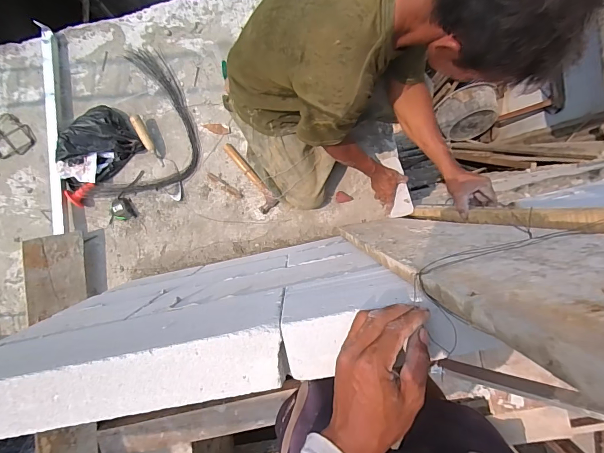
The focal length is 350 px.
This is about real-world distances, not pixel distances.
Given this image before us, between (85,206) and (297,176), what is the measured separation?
2.511 feet

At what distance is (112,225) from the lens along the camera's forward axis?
1192 mm

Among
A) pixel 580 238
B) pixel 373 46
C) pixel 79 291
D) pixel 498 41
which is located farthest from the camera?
pixel 79 291

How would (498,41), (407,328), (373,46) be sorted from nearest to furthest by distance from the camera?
(407,328), (498,41), (373,46)

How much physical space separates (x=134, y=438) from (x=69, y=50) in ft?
4.615

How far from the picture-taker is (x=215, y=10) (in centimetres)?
118.6

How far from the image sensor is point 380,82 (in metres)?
0.894

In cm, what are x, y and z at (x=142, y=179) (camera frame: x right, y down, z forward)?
(-57.2, -16.8, 119.2)

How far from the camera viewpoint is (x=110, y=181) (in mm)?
1177

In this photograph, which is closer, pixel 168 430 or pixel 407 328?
pixel 407 328

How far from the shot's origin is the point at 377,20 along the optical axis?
60.0 centimetres

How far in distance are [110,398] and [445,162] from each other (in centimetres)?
82.3

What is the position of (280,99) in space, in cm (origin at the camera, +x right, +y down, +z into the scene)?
(-5.8, -32.4, 89.1)

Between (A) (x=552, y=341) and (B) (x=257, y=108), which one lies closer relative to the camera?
(A) (x=552, y=341)

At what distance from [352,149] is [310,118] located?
0.229 meters

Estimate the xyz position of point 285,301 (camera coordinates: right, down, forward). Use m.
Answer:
(-0.025, 0.108, 0.498)

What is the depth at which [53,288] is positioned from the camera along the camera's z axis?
1042mm

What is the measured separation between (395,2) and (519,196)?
0.838m

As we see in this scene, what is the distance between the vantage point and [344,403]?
0.341 m

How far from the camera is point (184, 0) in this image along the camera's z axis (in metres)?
1.175

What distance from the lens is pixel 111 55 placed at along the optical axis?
1.180 m

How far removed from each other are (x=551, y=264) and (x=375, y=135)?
3.114 feet

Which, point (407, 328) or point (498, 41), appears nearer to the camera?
point (407, 328)
